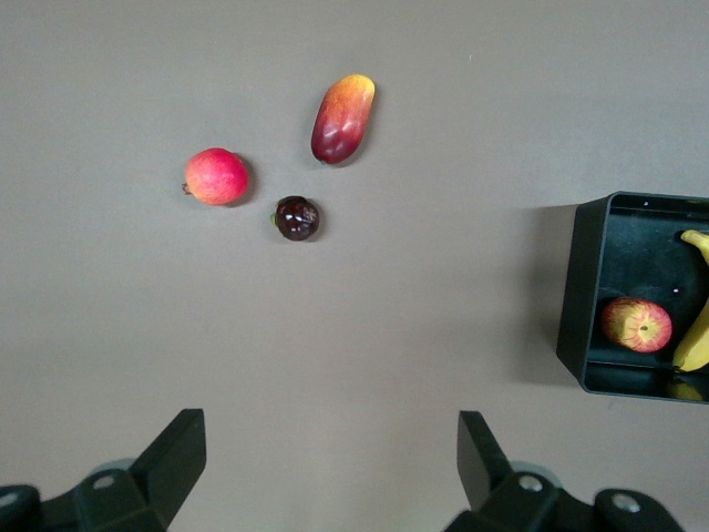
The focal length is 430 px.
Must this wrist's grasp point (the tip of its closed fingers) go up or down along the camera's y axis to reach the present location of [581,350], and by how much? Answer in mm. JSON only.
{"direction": "down", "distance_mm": 35}

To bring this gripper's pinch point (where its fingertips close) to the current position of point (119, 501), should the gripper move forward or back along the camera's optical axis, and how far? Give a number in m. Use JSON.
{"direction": "back", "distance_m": 0.067}

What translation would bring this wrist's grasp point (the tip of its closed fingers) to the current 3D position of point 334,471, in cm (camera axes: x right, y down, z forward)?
(-2.6, 24.5, 49.0)

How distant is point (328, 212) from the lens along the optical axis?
0.609 m

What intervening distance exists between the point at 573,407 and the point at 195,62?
2.398 ft

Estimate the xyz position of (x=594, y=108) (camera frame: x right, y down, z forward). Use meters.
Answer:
(0.318, -0.219, 0.573)

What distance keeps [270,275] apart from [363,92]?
0.922ft

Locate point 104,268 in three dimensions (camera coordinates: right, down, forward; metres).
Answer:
(-0.379, -0.003, 0.638)

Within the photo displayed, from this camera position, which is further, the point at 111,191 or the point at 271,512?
the point at 271,512

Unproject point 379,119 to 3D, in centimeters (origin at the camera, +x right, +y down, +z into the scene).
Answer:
(3.0, -20.9, 59.1)

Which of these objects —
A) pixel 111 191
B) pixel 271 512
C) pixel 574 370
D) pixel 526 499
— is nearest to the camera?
pixel 526 499

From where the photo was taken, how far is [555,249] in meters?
0.598

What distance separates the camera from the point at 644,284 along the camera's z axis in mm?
595

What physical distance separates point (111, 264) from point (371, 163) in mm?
413

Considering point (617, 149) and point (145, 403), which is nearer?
point (617, 149)

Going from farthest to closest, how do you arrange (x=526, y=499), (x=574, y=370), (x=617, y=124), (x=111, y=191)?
(x=111, y=191) > (x=617, y=124) > (x=574, y=370) > (x=526, y=499)

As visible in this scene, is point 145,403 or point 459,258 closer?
point 459,258

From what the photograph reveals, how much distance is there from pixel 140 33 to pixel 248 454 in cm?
63.4

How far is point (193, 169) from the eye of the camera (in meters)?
0.549

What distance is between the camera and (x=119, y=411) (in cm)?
66.4

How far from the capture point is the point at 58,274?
0.643m

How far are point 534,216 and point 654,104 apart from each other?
21.2cm

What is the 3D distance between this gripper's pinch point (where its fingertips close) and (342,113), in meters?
0.456

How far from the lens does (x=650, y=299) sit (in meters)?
0.598

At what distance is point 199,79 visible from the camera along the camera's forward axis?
1.965 ft

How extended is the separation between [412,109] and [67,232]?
53.7cm

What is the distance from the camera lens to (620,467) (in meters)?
0.627
